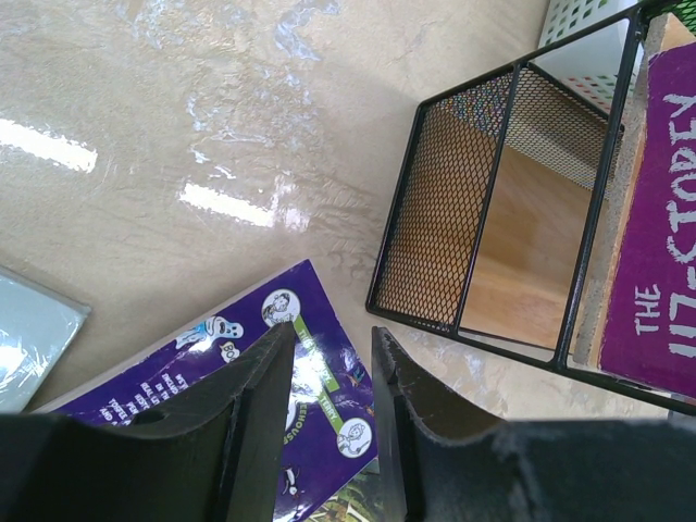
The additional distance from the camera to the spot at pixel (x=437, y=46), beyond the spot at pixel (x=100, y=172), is nine centimetres.
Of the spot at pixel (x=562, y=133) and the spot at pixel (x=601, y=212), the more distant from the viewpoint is the spot at pixel (x=562, y=133).
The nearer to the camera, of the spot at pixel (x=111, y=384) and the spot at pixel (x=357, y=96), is the spot at pixel (x=111, y=384).
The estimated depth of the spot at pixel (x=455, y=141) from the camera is twenty-nine centimetres.
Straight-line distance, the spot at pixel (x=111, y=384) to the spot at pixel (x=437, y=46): thirty-one centimetres.
